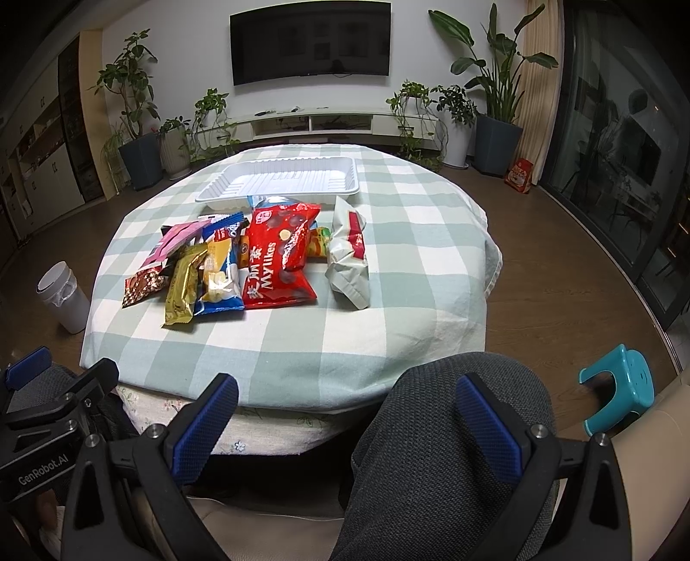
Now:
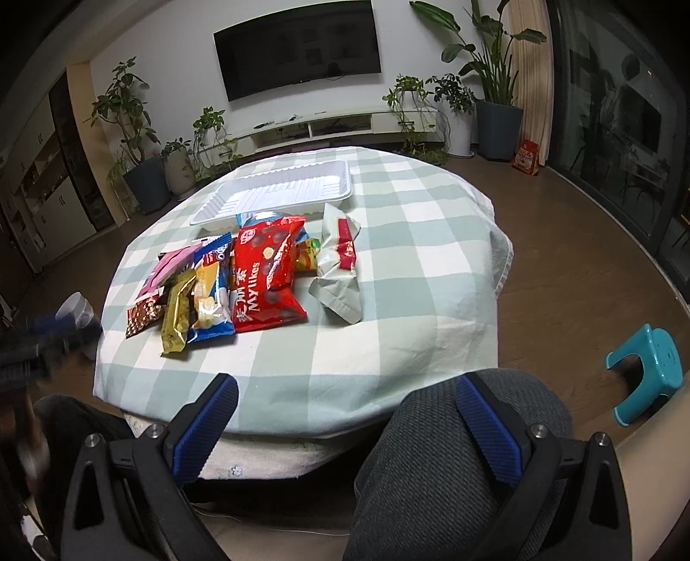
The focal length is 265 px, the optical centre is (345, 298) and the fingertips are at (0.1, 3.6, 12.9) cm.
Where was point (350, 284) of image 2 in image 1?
[362, 272]
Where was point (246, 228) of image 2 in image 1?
[261, 210]
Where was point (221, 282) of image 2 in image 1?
[233, 259]
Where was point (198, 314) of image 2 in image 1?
[207, 288]
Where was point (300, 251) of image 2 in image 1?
[312, 237]
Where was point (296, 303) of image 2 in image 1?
[308, 285]
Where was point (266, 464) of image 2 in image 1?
[270, 440]
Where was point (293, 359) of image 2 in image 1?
[303, 337]
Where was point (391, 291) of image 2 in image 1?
[395, 283]
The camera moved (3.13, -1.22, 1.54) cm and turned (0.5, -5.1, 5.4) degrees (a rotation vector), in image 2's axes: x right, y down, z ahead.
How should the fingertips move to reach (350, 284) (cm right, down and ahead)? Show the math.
Match in image 1: (362, 272)
Lens distortion: small
Without the rotation = (362, 272) rotated by (-0.5, 5.1, -5.4) degrees = (383, 271)
Shift in x = 383 - 350 = 33 px
Pixels from centre = 383 - 345 = 38 px
Depth = (focal length · move right - pixels from centre · move ahead) / shift = (265 · 3.13 - 38 · 1.54) / 33 = (829.45 - 58.52) / 33 = 770.93 / 33 = 23.4 cm
Right of the camera = (x - centre x) · depth / focal length = (350 - 345) · 23.4 / 265 = 0.4 cm
Down from the camera = (y - centre y) · depth / focal length = (284 - 298) · 23.4 / 265 = -1.2 cm
From the fingertips = (right, down, depth) - fingertips = (0.4, -1.2, 23.4) - (0.1, 3.6, 12.9) = (0.3, -4.8, 10.5) cm
Would the fingertips close on that exact spot? no
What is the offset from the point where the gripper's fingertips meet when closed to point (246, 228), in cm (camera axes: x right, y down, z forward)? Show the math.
Match in image 1: (261, 210)
Lens distortion: small
Without the rotation = (261, 210) rotated by (-0.5, 5.1, -5.4) degrees = (279, 222)
Shift in x = 279 - 246 = 33 px
Pixels from centre = 279 - 345 = -66 px
Depth = (focal length · move right - pixels from centre · move ahead) / shift = (265 · 3.13 - (-66) · 1.54) / 33 = (829.45 - (-101.64)) / 33 = 931.09 / 33 = 28.2 cm
Right of the camera ≈ -11.4 cm
Down from the camera ≈ -7.9 cm
From the fingertips = (right, down, depth) - fingertips = (-11.4, -7.9, 28.2) - (0.1, 3.6, 12.9) = (-11.5, -11.5, 15.3) cm
Would the fingertips close on that exact spot? no
